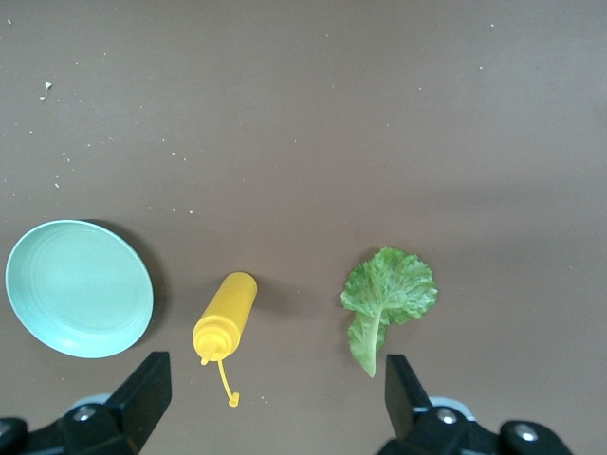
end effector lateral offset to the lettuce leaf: Right: 124 mm.
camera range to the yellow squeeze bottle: 358 mm.
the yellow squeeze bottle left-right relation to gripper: Left.
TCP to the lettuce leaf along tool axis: 309 mm.
